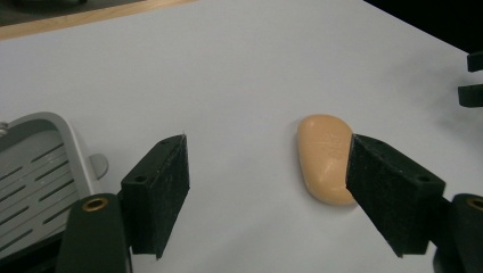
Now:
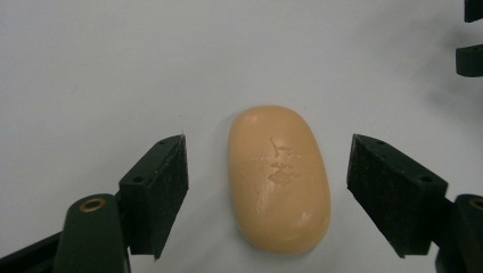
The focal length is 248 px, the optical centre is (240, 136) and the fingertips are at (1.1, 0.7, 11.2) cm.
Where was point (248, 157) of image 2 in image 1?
[310, 148]
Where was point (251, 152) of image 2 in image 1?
[312, 143]
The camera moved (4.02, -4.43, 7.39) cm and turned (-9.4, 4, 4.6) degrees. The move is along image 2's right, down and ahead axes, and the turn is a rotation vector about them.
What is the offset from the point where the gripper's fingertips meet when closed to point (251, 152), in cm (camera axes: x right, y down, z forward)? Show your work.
Same point in image 1: (312, 143)
Lens distortion: small
Corrected for the turn = (312, 143) rotated by (9.4, -4, -4.6) degrees = (293, 97)
Disparity in y = 97 − 152 = -55 px
Pixels from centre = 97 − 136 = -39 px
Depth = (focal length × move down − pixels from centre × move ahead) ÷ disparity = (248 × (-4.43) − (-39) × 7.39) ÷ (-55) = (-1098.64 − (-288.21)) ÷ (-55) = -810.43 ÷ (-55) = 14.7 cm
Right of the camera = (x − centre x) × depth ÷ focal length = (251 − 240) × 14.7 ÷ 248 = 0.7 cm
Down from the camera = (y − centre y) × depth ÷ focal length = (152 − 136) × 14.7 ÷ 248 = 0.9 cm
Offset = (right, down, depth) − fingertips = (0.7, 0.9, 14.7) − (1.1, 0.7, 11.2) = (-0.4, 0.2, 3.5) cm
If I closed now, would that point be between the fingertips? no
